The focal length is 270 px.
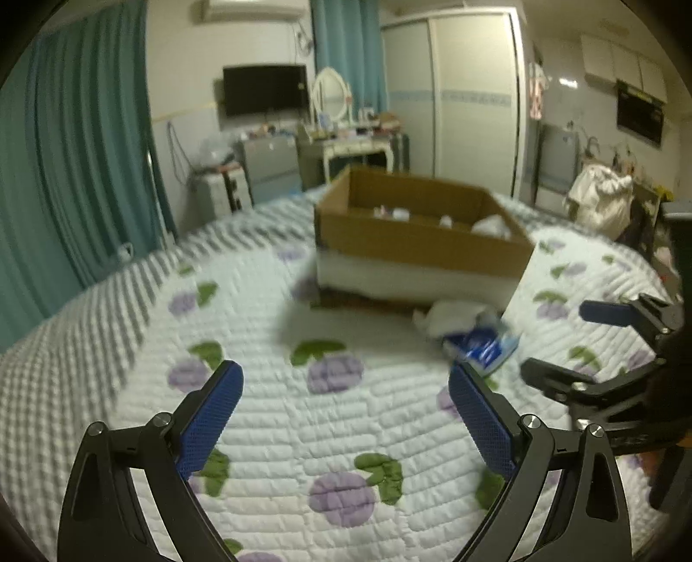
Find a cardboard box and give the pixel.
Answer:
(426,246)

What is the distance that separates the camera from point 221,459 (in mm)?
153

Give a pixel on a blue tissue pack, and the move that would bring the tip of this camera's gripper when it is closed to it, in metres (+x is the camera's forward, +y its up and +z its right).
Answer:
[484,346], offset (0.086, -0.017, 0.130)

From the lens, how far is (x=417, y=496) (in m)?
0.133

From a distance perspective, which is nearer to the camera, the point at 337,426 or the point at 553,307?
the point at 337,426

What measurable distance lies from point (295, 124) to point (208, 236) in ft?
6.501

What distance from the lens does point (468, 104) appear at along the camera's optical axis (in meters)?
1.681

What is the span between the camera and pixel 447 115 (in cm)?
188.7

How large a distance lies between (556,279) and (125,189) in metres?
2.214

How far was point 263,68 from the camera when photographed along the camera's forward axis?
4.686ft

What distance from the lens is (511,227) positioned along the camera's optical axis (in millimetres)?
259

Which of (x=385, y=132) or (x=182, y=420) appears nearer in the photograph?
(x=182, y=420)

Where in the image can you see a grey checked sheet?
(87, 320)

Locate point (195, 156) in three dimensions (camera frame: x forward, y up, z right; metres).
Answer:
(1.524, 0.953, -1.052)

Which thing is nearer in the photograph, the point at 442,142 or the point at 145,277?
the point at 145,277

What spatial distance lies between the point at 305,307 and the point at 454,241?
0.167 metres

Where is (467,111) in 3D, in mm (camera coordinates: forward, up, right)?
(1724, 1527, 1071)

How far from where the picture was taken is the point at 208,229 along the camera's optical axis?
0.428 metres

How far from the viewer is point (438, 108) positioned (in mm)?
1918

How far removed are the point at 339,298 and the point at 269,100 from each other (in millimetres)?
2061

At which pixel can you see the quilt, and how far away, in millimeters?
[267,337], 251 millimeters
